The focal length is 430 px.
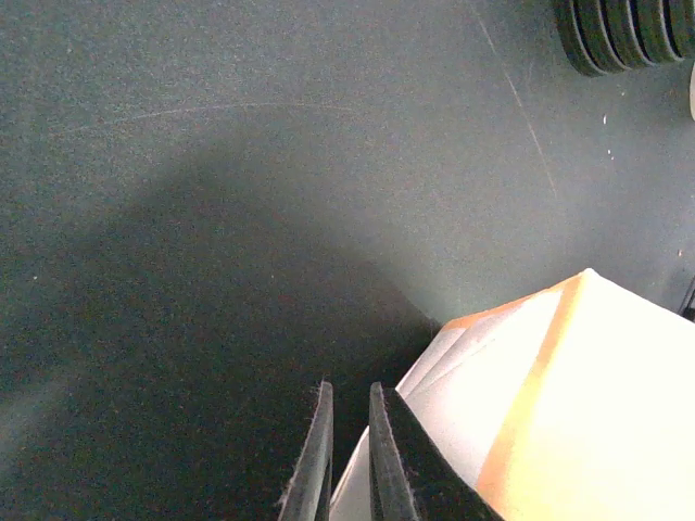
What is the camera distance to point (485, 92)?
0.581 ft

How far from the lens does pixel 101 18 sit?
0.297ft

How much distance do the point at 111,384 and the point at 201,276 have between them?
3.3 cm

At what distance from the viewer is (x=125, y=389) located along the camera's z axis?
0.103m

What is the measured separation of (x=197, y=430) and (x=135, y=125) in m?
0.080

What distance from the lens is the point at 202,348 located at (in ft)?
0.375

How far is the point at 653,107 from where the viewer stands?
298 millimetres

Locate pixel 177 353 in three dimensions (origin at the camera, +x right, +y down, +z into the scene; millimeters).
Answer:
(-45, 23, 110)

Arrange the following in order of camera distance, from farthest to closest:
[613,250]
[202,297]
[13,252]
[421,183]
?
[613,250], [421,183], [202,297], [13,252]

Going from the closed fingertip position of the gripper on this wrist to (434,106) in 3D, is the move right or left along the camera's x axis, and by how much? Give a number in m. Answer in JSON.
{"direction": "right", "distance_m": 0.031}

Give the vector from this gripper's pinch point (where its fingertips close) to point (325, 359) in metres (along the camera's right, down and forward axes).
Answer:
(-0.009, -0.001, 0.046)

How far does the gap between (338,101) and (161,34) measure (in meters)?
0.053

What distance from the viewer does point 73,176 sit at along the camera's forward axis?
91 millimetres

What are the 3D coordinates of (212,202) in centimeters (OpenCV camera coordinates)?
(-3.6, -1.6, 11.1)

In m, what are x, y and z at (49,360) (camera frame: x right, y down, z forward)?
(-0.066, 0.022, 0.093)

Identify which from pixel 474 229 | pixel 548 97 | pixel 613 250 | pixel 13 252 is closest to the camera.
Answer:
pixel 13 252

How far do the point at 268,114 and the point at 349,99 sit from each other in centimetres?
2.9

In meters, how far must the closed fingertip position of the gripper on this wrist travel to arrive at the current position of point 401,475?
0.040

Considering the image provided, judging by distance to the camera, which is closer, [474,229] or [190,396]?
[190,396]

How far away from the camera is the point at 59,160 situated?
0.293ft

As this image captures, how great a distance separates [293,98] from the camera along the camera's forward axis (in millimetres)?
122

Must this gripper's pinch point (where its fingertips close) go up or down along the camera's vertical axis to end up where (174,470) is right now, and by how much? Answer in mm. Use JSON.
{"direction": "down", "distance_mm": 23}

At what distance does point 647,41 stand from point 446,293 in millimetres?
150

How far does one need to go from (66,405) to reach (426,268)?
122 millimetres

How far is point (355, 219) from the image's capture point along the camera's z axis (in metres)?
0.142

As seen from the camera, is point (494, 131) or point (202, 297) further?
point (494, 131)

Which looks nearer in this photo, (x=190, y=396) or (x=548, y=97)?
(x=190, y=396)
